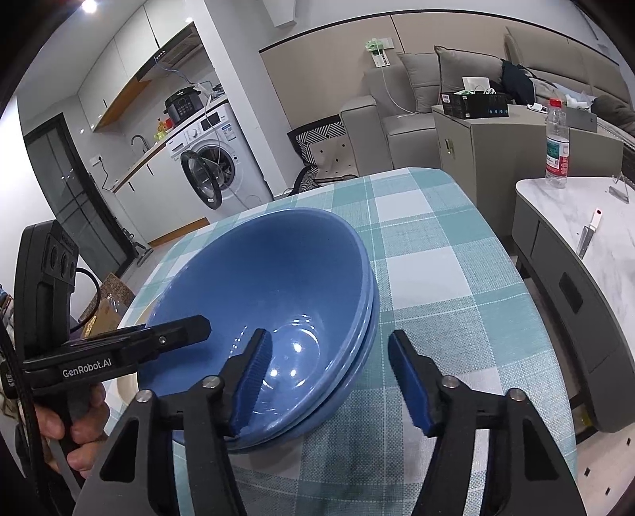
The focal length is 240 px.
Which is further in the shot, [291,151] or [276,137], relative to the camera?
[291,151]

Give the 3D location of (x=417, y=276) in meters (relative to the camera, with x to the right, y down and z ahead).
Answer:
(0.090, 0.003, 0.236)

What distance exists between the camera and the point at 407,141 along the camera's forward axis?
102.4 cm

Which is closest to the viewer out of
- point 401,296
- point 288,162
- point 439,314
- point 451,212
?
point 439,314

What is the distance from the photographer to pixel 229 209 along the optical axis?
1689 mm

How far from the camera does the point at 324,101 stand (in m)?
1.55

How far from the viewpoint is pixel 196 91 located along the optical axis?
123.5 centimetres

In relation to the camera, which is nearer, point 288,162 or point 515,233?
point 515,233

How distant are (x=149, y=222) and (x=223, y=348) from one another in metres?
2.67

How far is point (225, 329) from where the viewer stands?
0.618 ft

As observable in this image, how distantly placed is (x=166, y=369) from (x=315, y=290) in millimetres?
128

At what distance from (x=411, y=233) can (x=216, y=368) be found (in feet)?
0.85

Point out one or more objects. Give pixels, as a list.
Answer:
- water bottle (557, 143)
- marble side table (576, 222)

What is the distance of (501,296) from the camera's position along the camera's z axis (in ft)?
0.59

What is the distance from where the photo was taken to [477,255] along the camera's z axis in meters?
0.23

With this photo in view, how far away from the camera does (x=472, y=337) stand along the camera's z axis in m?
0.17

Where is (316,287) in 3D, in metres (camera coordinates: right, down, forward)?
(-0.009, 0.010, 0.179)

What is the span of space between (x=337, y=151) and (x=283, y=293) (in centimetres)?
195.2
